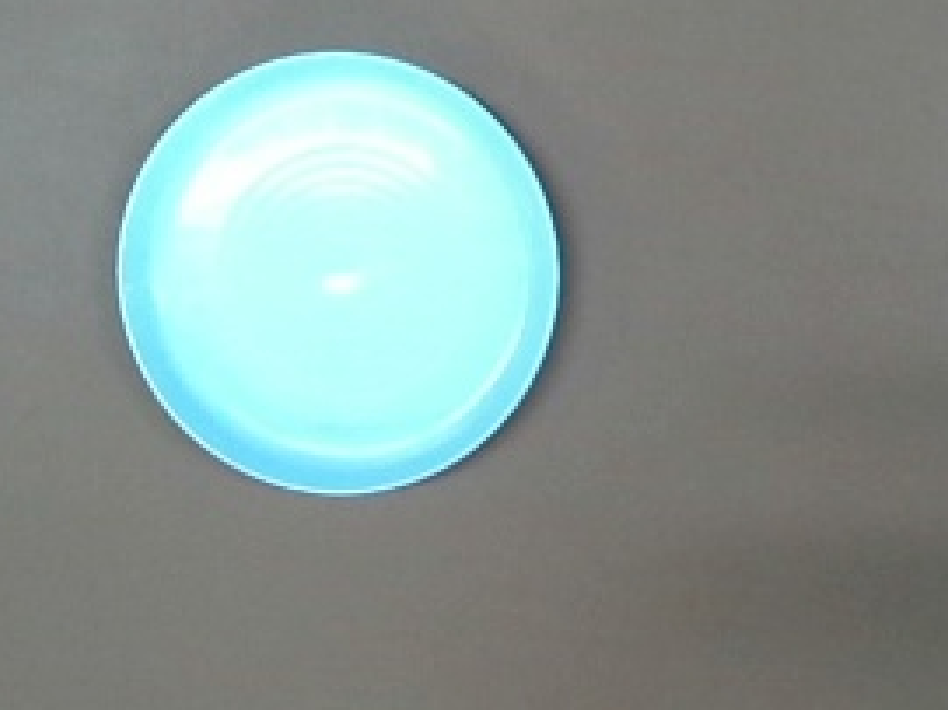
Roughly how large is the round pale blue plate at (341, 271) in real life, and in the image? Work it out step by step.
Real size ≈ 18.7 cm
Opposite edges: (117, 274), (561, 274)
Size in the image = 561 - 117 = 444 px
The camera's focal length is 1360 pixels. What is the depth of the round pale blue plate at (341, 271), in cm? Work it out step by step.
Depth = focal length * real size / size in the image = 1360 * 18.7 / 444 = 57.3 cm
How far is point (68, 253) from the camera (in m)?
0.587
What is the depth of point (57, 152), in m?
0.583
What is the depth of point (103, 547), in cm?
59.8
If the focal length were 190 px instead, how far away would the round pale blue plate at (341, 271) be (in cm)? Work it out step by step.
Depth = focal length * real size / size in the image = 190 * 18.7 / 444 = 8.0 cm
